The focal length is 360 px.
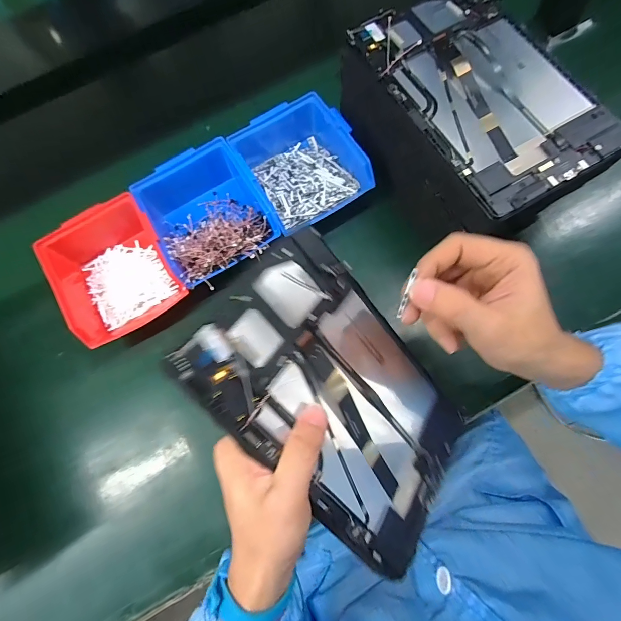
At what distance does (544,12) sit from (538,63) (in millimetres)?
255

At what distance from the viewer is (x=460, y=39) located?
33.5 centimetres

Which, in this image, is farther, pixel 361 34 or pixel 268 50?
pixel 268 50

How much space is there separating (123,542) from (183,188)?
0.390 m

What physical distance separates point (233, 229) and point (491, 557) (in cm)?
40.0

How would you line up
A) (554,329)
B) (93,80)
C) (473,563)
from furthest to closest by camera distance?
(93,80) → (473,563) → (554,329)

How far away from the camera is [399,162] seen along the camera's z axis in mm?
379

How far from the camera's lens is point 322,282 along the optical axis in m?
0.280

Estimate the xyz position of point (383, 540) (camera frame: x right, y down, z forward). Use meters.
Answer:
(0.054, 0.170, 0.265)

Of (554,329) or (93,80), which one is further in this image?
(93,80)

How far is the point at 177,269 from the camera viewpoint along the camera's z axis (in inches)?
14.87

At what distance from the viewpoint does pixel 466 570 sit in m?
0.307

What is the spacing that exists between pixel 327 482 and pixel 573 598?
0.189m

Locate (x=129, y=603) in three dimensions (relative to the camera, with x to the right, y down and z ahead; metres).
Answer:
(-0.173, 0.281, 0.343)

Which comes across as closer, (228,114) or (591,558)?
(591,558)

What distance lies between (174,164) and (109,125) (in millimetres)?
684

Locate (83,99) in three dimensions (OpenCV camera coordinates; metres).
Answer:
(-0.536, -0.497, 0.843)

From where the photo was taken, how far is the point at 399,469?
11.41 inches

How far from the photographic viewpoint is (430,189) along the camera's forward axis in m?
0.354

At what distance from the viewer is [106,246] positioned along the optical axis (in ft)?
1.465

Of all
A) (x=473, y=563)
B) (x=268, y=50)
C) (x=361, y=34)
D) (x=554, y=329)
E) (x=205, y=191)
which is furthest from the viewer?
(x=268, y=50)

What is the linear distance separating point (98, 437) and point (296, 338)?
275mm

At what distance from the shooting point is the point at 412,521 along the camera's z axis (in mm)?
284
